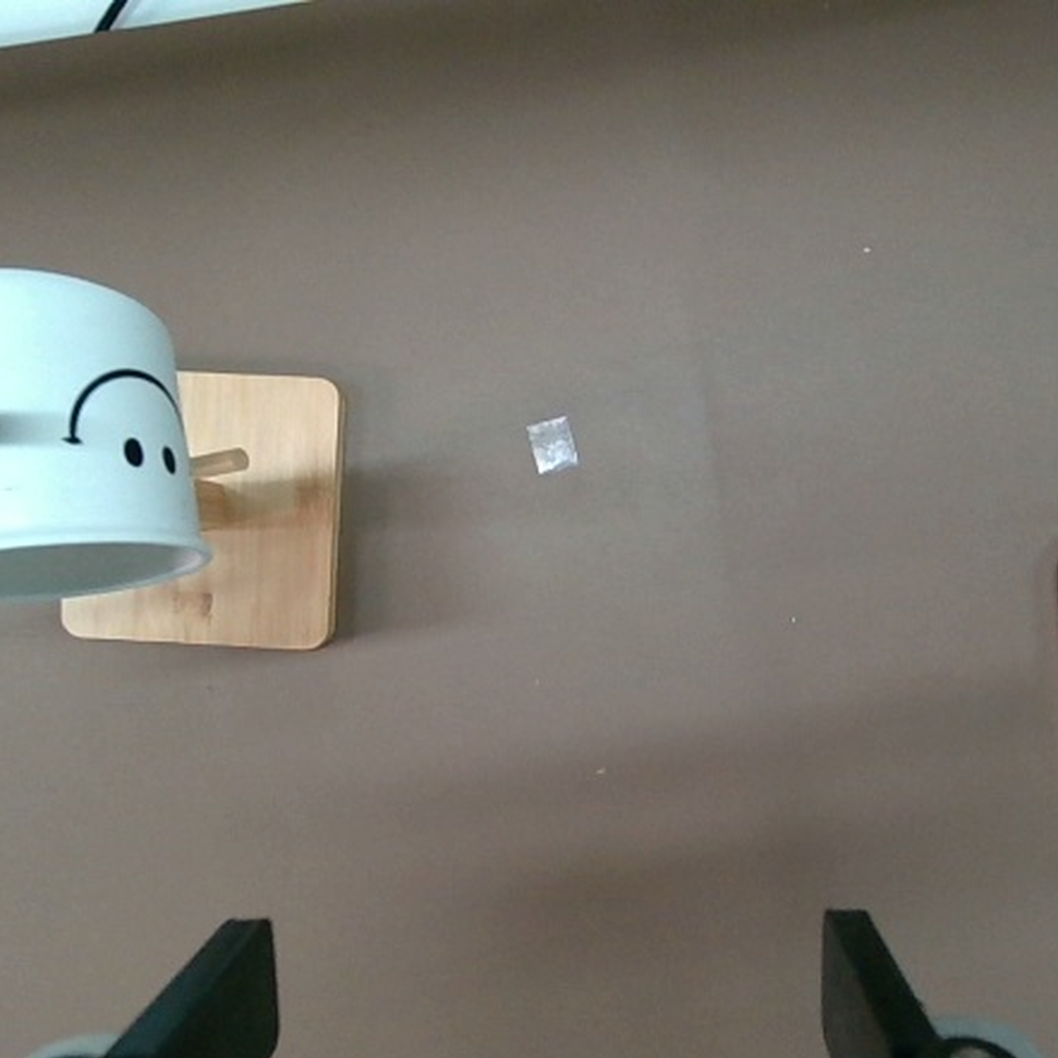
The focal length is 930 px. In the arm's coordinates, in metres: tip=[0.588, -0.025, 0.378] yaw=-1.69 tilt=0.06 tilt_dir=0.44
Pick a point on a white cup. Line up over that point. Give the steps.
White cup: pixel (39, 472)
Going straight down, the gripper lands at: (619, 669)
Gap right in the picture: about -0.157 m
Gap up in the picture: about 0.094 m
Picture right, in the arm's axes = (cos(yaw), sin(yaw)) = (cos(-1.69), sin(-1.69)) = (-0.119, -0.993)
Picture up, in the arm's axes = (-sin(yaw), cos(yaw)) = (0.993, -0.119)
Move = gap right * picture right + gap up * picture up = -0.157 * (-0.119, -0.993) + 0.094 * (0.993, -0.119) = (0.112, 0.145) m
New position = tip + move = (0.588, -0.025) + (0.112, 0.145) = (0.700, 0.120) m
Distance to move = sqrt(0.112^2 + 0.145^2) = 0.183 m
Lined up already (within 0.02 m)? 0.183 >= 0.02, so no
